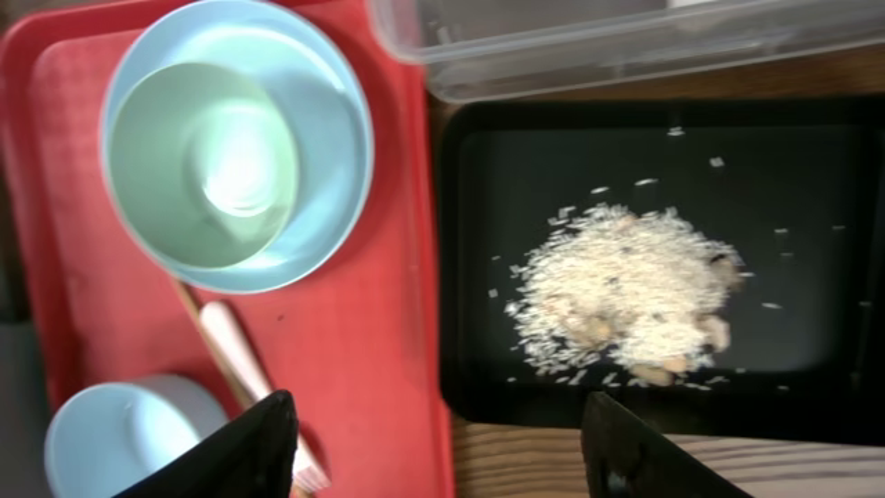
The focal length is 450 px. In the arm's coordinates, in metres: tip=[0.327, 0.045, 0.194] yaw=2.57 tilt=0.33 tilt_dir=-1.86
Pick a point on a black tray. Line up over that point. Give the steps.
Black tray: pixel (530, 154)
Going straight down, the gripper lands at: (469, 268)
Gap right in the picture: about 0.038 m
Gap up in the picture: about 0.073 m
Picture right, in the arm's axes = (cos(yaw), sin(yaw)) = (cos(2.57), sin(2.57)) = (-0.841, 0.541)
Picture up, in the arm's axes = (-sin(yaw), cos(yaw)) = (-0.541, -0.841)
Move = gap right * picture right + gap up * picture up = 0.038 * (-0.841, 0.541) + 0.073 * (-0.541, -0.841) = (-0.071, -0.041) m
Goal = tip + move = (0.327, 0.045) + (-0.071, -0.041) = (0.256, 0.004) m
Length of the move = sqrt((-0.071)^2 + (-0.041)^2) = 0.082 m
Lined up before the move (within 0.02 m)? 0.082 >= 0.02, so no
